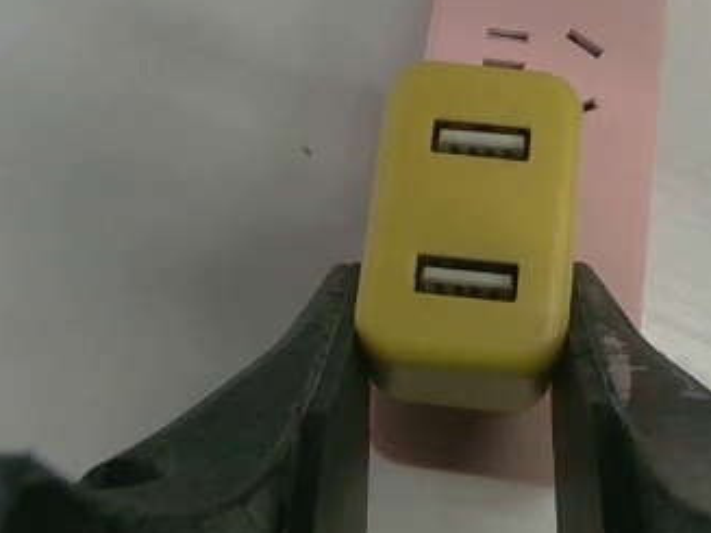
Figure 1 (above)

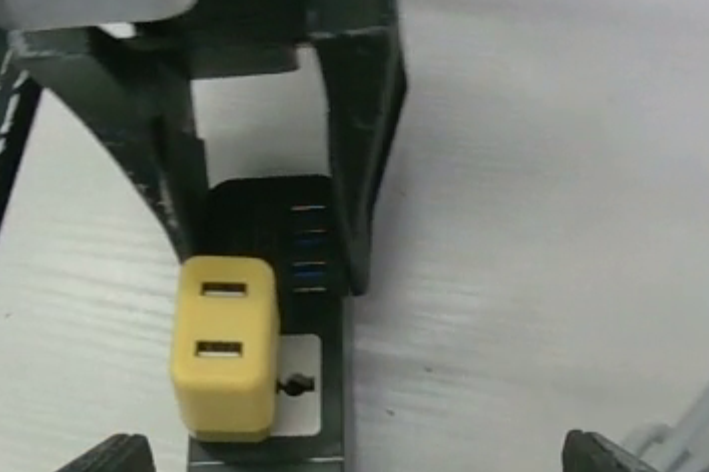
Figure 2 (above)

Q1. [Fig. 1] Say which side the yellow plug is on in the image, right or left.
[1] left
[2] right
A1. [2]

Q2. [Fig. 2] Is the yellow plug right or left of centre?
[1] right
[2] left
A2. [2]

